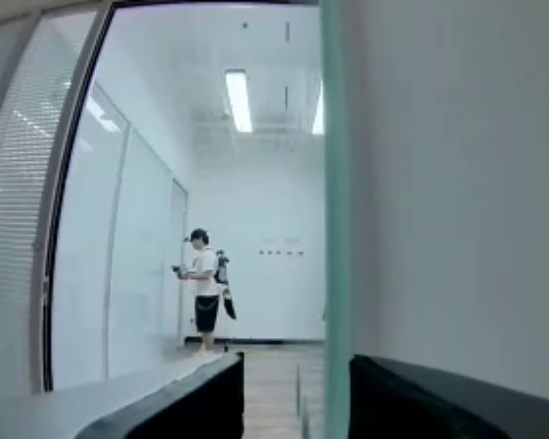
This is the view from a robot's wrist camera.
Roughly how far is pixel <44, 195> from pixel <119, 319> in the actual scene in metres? 1.68 m
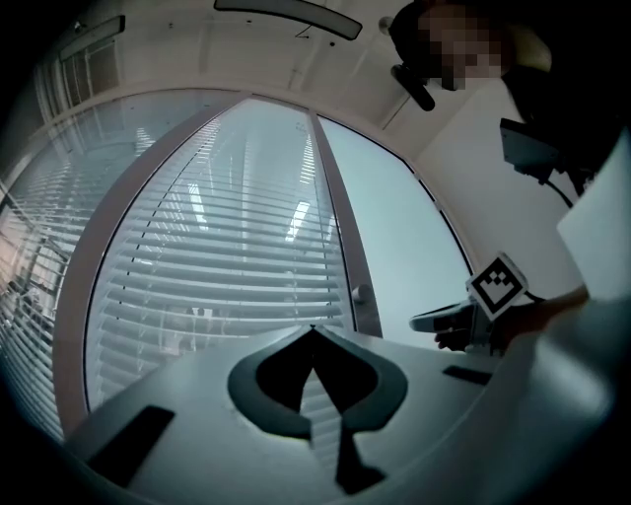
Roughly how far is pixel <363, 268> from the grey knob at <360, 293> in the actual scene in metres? 0.06 m
